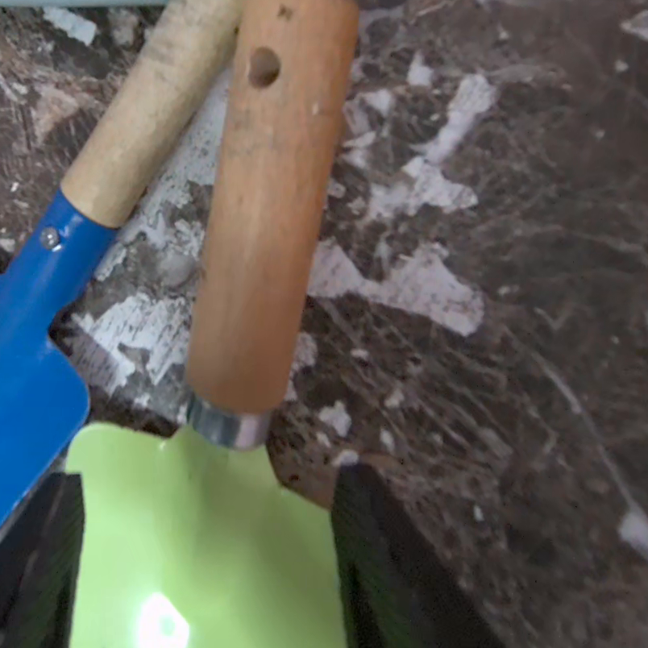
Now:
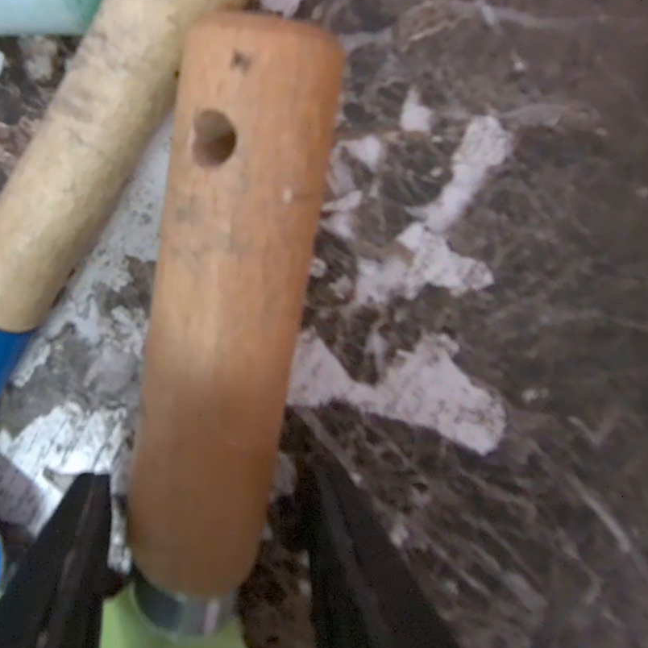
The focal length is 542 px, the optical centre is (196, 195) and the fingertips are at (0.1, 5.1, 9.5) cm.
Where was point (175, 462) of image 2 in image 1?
[227, 305]
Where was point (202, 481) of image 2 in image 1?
[247, 321]
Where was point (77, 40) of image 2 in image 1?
[158, 10]
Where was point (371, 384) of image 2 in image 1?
[378, 280]
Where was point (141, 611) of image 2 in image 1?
[195, 433]
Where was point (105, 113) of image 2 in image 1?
[183, 57]
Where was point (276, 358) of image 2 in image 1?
[304, 230]
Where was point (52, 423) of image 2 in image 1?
[126, 309]
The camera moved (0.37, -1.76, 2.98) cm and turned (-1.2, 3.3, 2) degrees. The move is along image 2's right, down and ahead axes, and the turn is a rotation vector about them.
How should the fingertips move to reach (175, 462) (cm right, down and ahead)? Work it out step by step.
In image 1: (227, 305)
Lens distortion: small
With the camera's turn undone = (227, 305) rotated by (1.2, -3.3, -2) degrees = (199, 292)
Shift in y = 292 - 462 = -170 px
Pixels from centre = 292 - 195 = 97 px
Depth = (focal length * move down - pixels from centre * move ahead) / shift = (542 * (-1.76) - 97 * 2.98) / (-170) = (-953.92 - 289.06) / (-170) = -1242.98 / (-170) = 7.3 cm
Right of the camera ~ -0.3 cm
Down from the camera ~ 3.3 cm
From the fingertips = (right, down, depth) - fingertips = (-0.3, 3.3, 7.3) - (0.1, 5.1, 9.5) = (-0.4, -1.8, -2.2) cm
Is that point where the fingertips would close? no
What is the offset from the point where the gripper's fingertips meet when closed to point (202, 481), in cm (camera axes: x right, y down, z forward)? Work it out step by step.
In image 1: (247, 321)
Lens distortion: small
With the camera's turn undone = (247, 321) rotated by (1.2, -3.3, -2) degrees = (220, 307)
Shift in y = 307 - 481 = -174 px
Pixels from centre = 307 - 195 = 112 px
Depth = (focal length * move down - pixels from centre * move ahead) / shift = (542 * (-1.76) - 112 * 2.98) / (-174) = (-953.92 - 333.76) / (-174) = -1287.68 / (-174) = 7.4 cm
Right of the camera ~ 0.1 cm
Down from the camera ~ 3.6 cm
From the fingertips = (right, down, depth) - fingertips = (0.1, 3.6, 7.4) - (0.1, 5.1, 9.5) = (0.0, -1.5, -2.1) cm
Is that point where the fingertips would close? no
